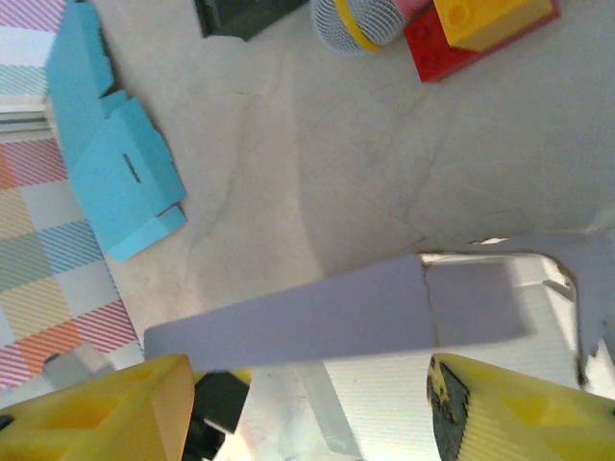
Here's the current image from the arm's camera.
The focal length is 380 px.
Between the spot at x=111, y=295 and the spot at x=283, y=161, the one that lies farther from the camera is the spot at x=111, y=295.
The camera sees the spot at x=425, y=412 at a depth of 29.4 centimeters.
The picture puts the spot at x=425, y=106 at a depth of 22.6 centimeters.
